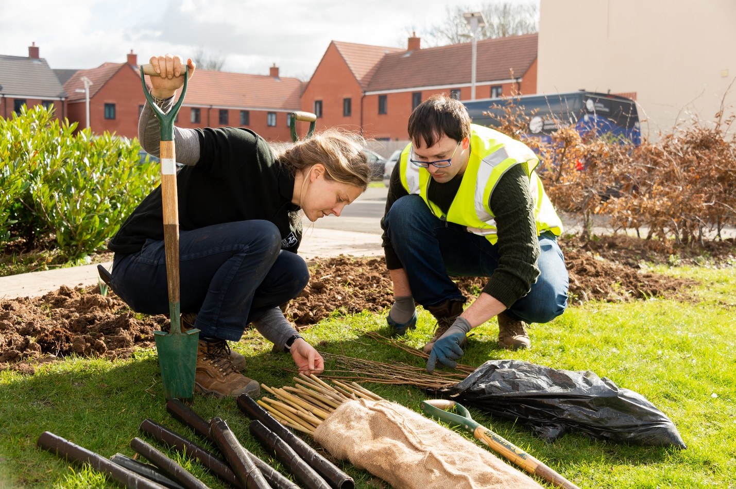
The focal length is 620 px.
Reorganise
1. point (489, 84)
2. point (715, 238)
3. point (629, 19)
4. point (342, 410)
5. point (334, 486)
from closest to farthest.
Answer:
1. point (334, 486)
2. point (342, 410)
3. point (715, 238)
4. point (629, 19)
5. point (489, 84)

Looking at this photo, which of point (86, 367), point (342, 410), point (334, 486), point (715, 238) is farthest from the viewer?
point (715, 238)

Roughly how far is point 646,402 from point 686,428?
29cm

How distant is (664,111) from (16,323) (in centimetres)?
1806

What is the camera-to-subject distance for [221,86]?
49.9 metres

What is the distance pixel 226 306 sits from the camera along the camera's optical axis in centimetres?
288

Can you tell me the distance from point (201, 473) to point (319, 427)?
1.58 feet

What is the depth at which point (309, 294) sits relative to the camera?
466 cm

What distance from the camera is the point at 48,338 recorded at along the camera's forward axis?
345 centimetres

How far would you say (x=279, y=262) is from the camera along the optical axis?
319 centimetres

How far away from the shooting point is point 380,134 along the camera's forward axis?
137 feet

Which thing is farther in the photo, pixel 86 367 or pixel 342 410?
pixel 86 367

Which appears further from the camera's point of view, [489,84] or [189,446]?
[489,84]

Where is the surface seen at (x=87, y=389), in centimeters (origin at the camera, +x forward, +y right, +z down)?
(286, -128, 66)

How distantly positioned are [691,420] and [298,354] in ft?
5.97

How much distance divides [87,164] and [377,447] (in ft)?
16.5

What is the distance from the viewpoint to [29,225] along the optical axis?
5.87m

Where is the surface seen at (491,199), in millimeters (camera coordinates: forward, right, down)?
(3314, 656, -239)

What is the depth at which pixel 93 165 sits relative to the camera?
6.20 metres

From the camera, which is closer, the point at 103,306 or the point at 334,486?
the point at 334,486

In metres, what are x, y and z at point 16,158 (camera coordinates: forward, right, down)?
(5.54, -3.11, -0.76)

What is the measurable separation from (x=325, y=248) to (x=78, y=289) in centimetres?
290

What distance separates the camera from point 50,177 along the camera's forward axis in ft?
19.2
